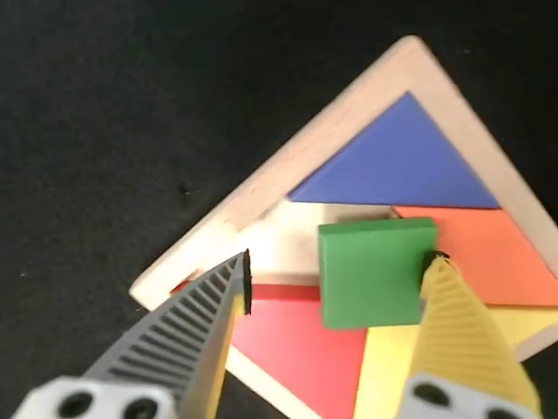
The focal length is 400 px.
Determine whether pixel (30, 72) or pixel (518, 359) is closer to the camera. pixel (30, 72)
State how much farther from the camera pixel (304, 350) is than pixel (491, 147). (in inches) 1.1
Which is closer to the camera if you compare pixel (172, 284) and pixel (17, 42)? pixel (17, 42)
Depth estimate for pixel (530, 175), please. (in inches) 4.8
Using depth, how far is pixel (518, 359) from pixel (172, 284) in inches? 5.1
